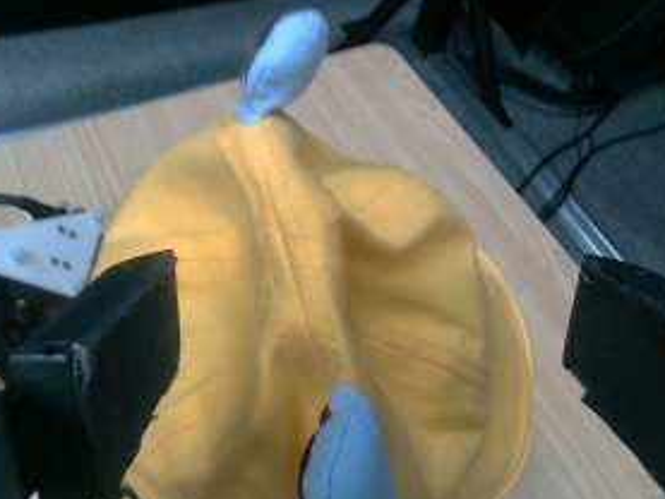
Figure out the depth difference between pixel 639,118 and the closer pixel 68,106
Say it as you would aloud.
Twenty-eight centimetres.
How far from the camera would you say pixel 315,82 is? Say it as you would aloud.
Fifty-seven centimetres.
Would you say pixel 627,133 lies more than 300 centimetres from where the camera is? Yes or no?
No.
